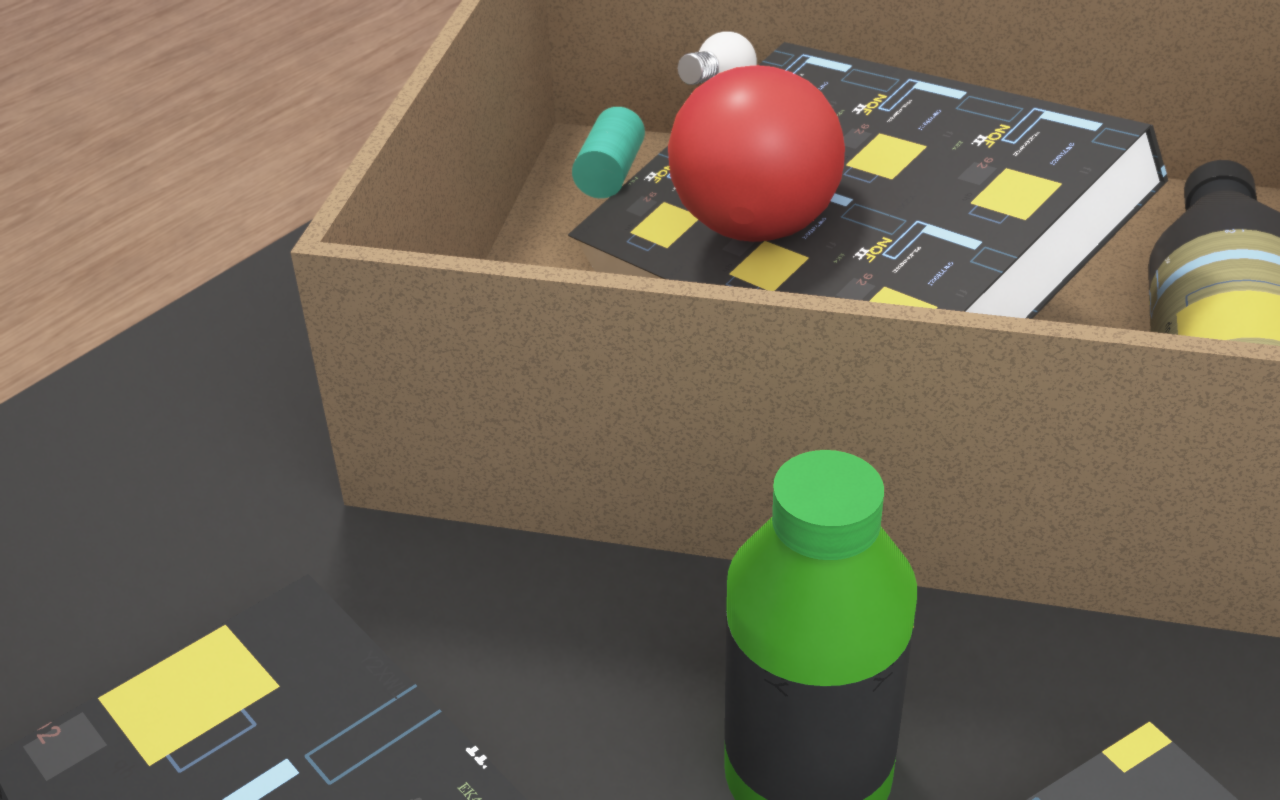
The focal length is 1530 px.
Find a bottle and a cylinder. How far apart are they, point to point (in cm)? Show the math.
Bottle: pixel (817, 639), depth ≈ 42.0 cm
Cylinder: pixel (608, 152), depth ≈ 68.1 cm
Difference across the image ≈ 18.7 cm
Depth difference = 68.1 - 42.0 = 26.1 cm
Total distance = √(difference across the image² + depth difference²) = √(18.7² + 26.1²) = 32.1 cm
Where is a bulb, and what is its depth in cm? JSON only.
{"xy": [716, 58], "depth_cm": 68.5}
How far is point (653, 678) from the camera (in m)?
0.53
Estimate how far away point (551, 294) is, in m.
0.51
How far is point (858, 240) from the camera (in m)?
0.59
